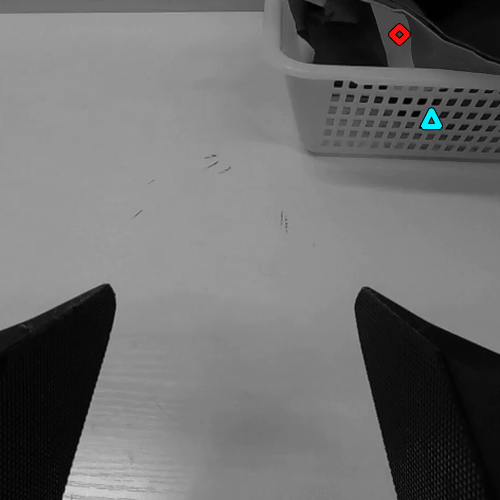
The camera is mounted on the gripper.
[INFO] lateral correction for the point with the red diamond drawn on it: right
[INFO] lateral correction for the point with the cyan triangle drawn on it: right: 14.3 centimetres
